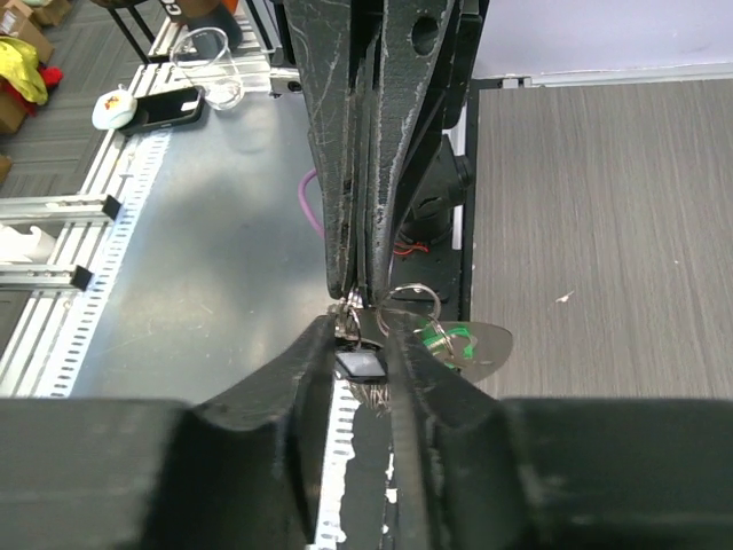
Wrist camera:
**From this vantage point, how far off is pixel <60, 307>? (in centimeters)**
Roughly 60.8cm.

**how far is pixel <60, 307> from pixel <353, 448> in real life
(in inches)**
Roughly 17.9in.

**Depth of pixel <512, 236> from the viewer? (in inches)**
Roughly 20.7in.

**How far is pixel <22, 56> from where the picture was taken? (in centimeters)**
Roughly 205.1cm.

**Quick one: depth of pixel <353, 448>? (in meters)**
Roughly 0.455m.

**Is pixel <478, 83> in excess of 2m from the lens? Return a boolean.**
False

